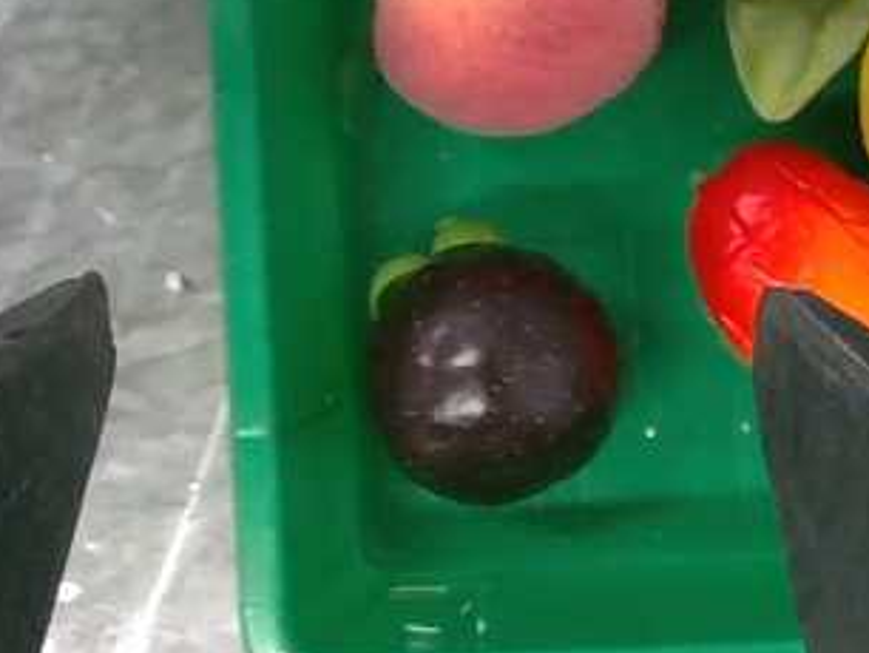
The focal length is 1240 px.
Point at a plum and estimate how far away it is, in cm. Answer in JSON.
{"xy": [487, 370], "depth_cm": 28.5}
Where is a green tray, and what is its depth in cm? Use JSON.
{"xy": [248, 49], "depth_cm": 29.5}
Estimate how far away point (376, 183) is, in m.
0.350
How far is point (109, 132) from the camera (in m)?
0.364
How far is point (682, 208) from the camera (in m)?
0.341
